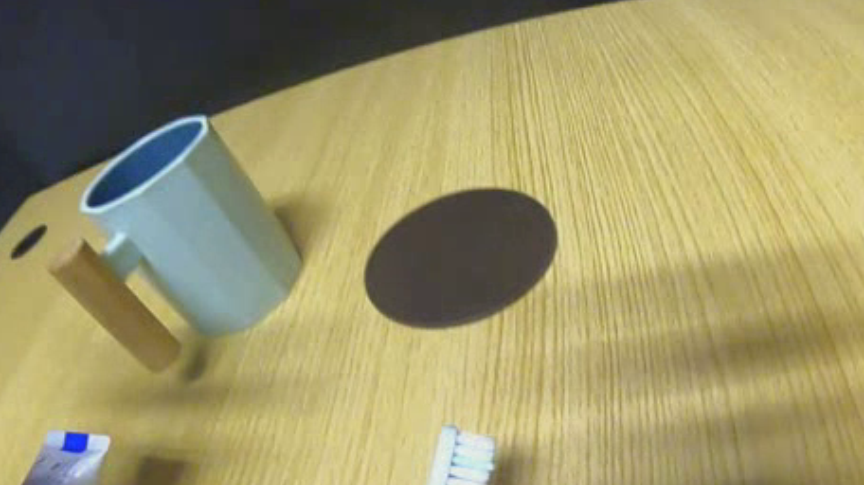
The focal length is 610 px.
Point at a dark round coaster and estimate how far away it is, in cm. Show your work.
Position in the image: (461, 256)
Edge pixels: (371, 302), (547, 214)
Span in pixels = sqrt((547 - 371)^2 + (302 - 214)^2) = 197 px
True span ≈ 9.8 cm
Depth = focal length * true span / span in pixels = 610 * 9.8 / 197 = 30.3 cm
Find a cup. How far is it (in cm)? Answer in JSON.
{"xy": [175, 205], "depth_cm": 26.1}
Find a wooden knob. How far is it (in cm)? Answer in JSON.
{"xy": [82, 271], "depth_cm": 23.5}
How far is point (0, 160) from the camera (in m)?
0.631
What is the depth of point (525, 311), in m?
0.247
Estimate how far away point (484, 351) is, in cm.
24.2
